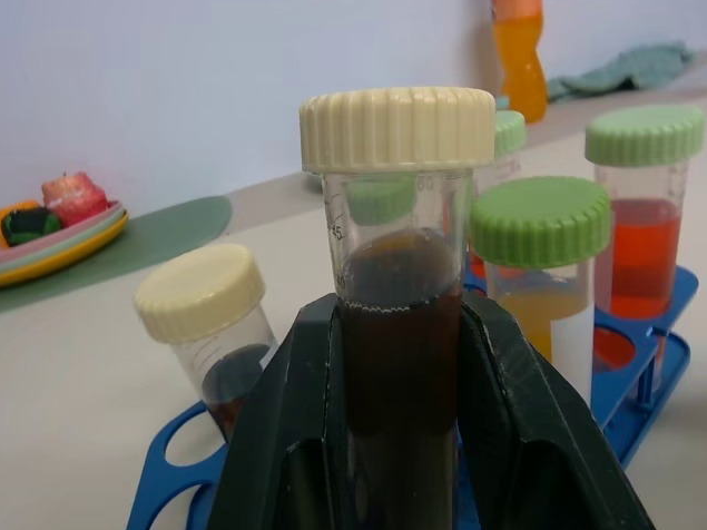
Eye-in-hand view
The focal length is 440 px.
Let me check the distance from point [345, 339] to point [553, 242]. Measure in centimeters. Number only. 5.5
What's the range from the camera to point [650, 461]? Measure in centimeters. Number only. 16.1
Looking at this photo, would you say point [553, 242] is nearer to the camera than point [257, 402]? No.
